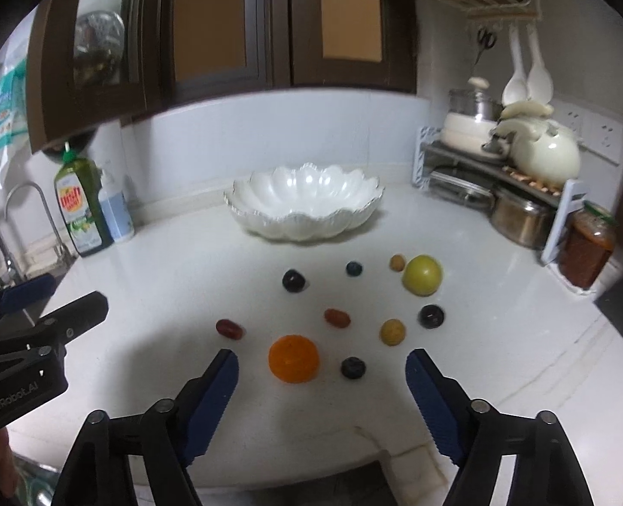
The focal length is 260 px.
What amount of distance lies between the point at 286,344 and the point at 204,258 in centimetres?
25.2

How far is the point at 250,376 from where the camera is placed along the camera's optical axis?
22.5 centimetres

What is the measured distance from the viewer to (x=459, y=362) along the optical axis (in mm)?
218

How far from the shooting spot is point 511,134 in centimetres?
37.4

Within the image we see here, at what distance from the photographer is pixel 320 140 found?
59.3 centimetres

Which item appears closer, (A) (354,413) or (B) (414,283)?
(A) (354,413)

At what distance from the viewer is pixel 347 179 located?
1.790 feet

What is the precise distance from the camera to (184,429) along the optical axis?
59 millimetres

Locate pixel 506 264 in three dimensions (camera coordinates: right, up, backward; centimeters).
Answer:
(32.5, -1.1, -35.5)

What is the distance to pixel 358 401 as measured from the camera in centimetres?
19.8

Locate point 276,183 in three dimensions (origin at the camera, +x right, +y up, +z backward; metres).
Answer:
(-0.077, 0.154, -0.567)

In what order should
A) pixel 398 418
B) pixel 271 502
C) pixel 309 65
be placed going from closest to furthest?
pixel 271 502 → pixel 398 418 → pixel 309 65

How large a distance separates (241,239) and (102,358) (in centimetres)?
29.8

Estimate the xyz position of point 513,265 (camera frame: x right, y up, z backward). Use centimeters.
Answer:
(33.9, -1.3, -35.2)

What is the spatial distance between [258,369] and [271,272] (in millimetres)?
156

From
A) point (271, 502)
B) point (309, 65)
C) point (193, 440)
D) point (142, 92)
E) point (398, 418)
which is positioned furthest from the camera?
point (309, 65)

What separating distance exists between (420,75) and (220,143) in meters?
0.57

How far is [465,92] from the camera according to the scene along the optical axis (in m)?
0.43

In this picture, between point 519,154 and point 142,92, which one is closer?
point 519,154

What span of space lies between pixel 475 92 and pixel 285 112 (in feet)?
1.42

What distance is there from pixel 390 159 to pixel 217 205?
0.46 meters

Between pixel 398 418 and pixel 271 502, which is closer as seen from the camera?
pixel 271 502

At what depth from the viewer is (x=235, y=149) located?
1.828 ft
